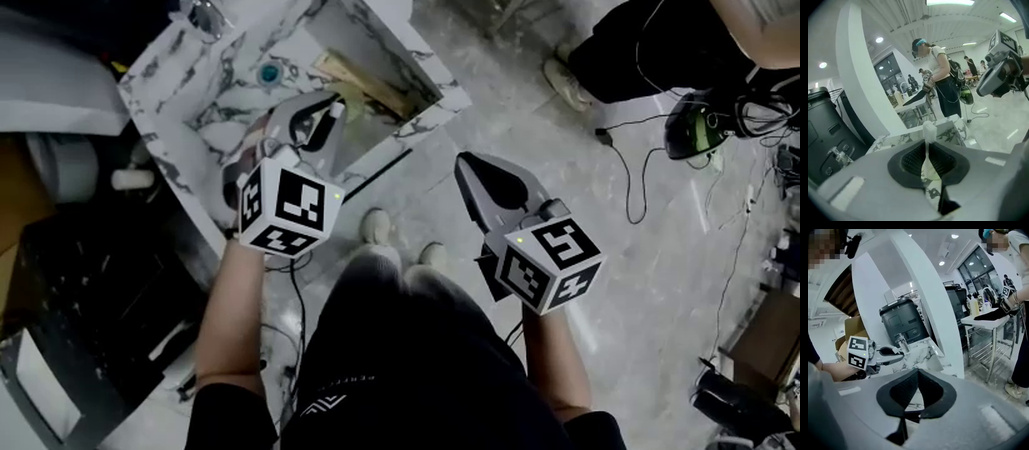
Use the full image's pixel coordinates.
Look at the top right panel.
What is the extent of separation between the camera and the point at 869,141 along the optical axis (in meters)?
0.678

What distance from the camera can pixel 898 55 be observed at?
11.867ft

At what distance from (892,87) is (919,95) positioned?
480.8 centimetres

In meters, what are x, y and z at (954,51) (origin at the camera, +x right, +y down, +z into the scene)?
(2.457, -4.254, 3.237)

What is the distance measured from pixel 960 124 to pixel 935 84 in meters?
0.670

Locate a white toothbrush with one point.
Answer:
(928, 130)

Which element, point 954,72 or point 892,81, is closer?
point 954,72

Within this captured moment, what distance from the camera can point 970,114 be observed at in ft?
3.831

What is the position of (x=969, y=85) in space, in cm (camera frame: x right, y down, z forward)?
(231.2, -117.9, 236.2)

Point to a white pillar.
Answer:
[860,73]

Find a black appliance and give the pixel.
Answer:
(812,129)

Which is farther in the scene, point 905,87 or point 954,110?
point 905,87

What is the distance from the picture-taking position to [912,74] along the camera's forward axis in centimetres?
402.6

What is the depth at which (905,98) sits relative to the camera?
3.857 ft

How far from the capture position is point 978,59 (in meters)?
2.558

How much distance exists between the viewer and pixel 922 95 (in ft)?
2.712

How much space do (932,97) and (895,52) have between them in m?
4.059

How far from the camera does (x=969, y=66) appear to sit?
2.120 m

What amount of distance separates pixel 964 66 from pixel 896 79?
5.059 m

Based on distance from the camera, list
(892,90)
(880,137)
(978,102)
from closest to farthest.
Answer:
(880,137) → (978,102) → (892,90)
